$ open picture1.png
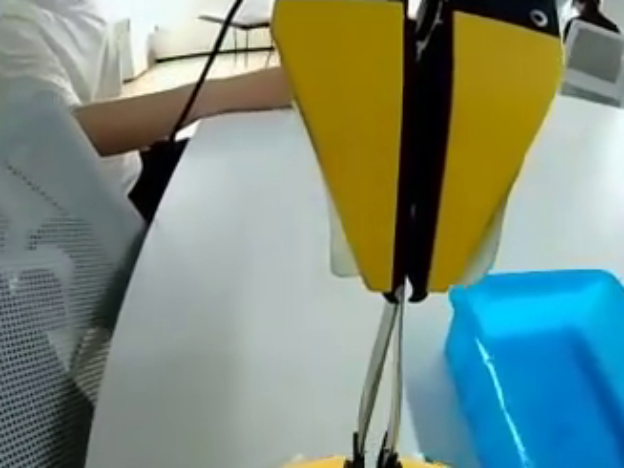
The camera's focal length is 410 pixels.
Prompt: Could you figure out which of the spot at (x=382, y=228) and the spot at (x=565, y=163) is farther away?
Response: The spot at (x=565, y=163).

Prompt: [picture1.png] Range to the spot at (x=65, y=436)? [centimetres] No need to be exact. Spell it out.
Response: Twenty centimetres.

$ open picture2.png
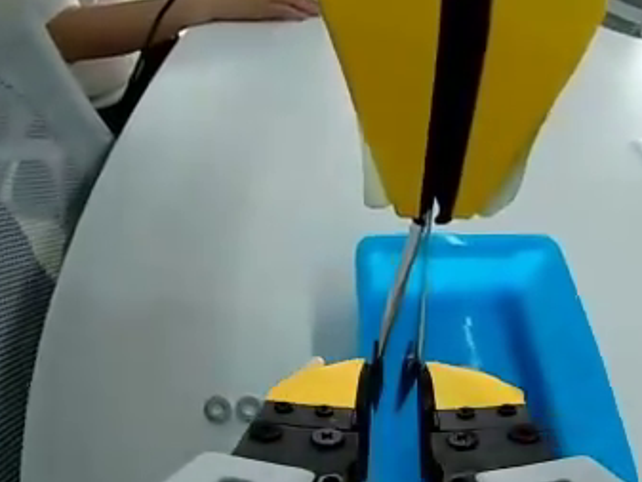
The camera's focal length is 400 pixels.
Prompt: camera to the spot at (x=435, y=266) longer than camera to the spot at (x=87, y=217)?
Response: No.

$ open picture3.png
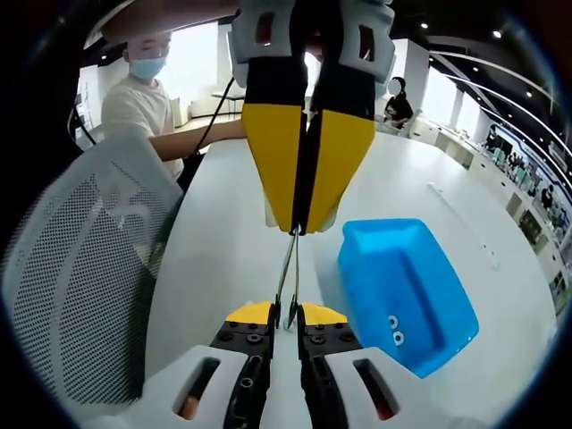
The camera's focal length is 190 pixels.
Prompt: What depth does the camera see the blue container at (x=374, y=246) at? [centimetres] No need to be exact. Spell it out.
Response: Twenty-one centimetres.

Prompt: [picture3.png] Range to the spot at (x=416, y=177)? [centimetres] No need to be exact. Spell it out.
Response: Forty-two centimetres.

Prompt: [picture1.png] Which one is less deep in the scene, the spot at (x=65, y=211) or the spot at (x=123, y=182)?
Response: The spot at (x=65, y=211).

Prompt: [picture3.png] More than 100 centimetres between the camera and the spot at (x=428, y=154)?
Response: No.

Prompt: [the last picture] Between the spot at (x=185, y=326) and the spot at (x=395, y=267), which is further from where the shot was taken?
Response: The spot at (x=395, y=267).

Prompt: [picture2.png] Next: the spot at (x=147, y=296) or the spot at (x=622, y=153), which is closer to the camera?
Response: The spot at (x=147, y=296).

